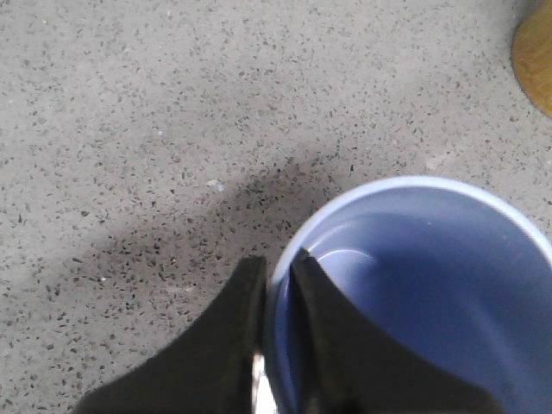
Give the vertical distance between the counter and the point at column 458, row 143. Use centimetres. It's 0.0 cm up.
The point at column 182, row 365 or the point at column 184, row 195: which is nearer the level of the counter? The point at column 184, row 195 is lower.
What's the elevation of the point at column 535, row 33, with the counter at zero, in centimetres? Its height is 2.1 cm.
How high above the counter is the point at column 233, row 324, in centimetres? Its height is 12.5 cm.
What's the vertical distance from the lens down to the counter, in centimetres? The camera is at 21.0 cm.
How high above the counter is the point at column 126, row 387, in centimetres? Its height is 14.2 cm.
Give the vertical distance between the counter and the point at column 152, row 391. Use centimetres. Its height is 14.4 cm.
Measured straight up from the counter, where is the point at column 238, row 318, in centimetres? It's 12.2 cm up.
